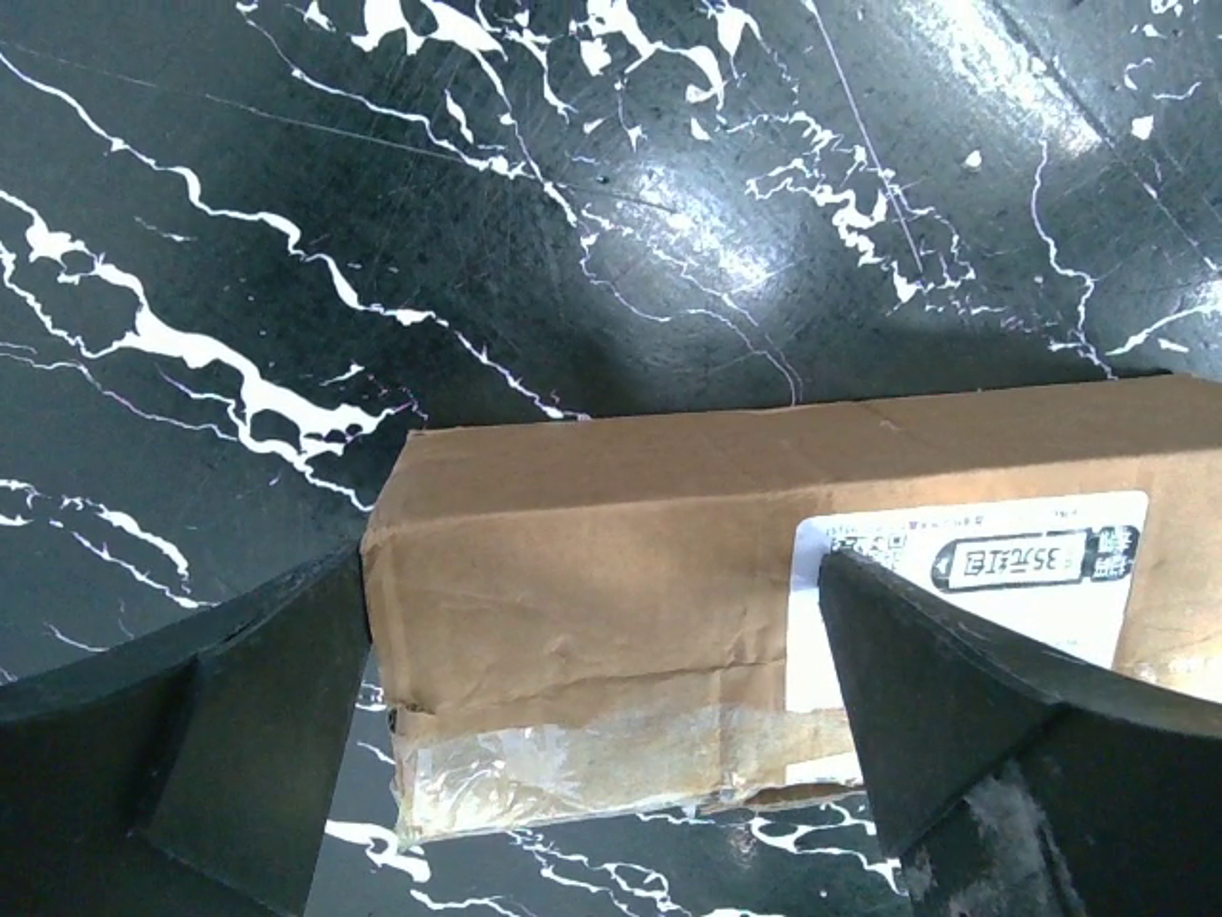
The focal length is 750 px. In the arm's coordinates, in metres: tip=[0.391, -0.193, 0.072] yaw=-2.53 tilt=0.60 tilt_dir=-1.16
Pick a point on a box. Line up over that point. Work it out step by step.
Box: at (573, 507)
Where the gripper would land: (604, 562)
Gap right in the picture ≈ -0.006 m
Gap up in the picture ≈ 0.014 m
Picture right, in the arm's axes = (cos(yaw), sin(yaw)) = (cos(-2.53), sin(-2.53)) = (-0.819, -0.574)
Picture up, in the arm's axes = (-sin(yaw), cos(yaw)) = (0.574, -0.819)
Move = gap right × picture right + gap up × picture up = -0.006 × (-0.819, -0.574) + 0.014 × (0.574, -0.819) = (0.013, -0.008) m
Goal = tip + move = (0.391, -0.193) + (0.013, -0.008) = (0.404, -0.201) m
Distance to move = √(0.013² + (-0.008)²) = 0.015 m
Lined up before the move (within 0.02 m)? 0.015 < 0.02, so yes
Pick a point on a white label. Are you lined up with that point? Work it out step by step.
White label: at (976, 570)
Where the gripper would land: (604, 562)
Gap right in the picture ≈ 0.076 m
Gap up in the picture ≈ -0.002 m
Picture right, in the arm's axes = (cos(yaw), sin(yaw)) = (cos(-2.53), sin(-2.53)) = (-0.819, -0.574)
Picture up, in the arm's axes = (-sin(yaw), cos(yaw)) = (0.574, -0.819)
Move = gap right × picture right + gap up × picture up = 0.076 × (-0.819, -0.574) + (-0.002) × (0.574, -0.819) = (-0.063, -0.042) m
Goal = tip + move = (0.391, -0.193) + (-0.063, -0.042) = (0.328, -0.235) m
Distance to move = √((-0.063)² + (-0.042)²) = 0.076 m
Lined up (within 0.02 m)? 0.076 ≥ 0.02, so no
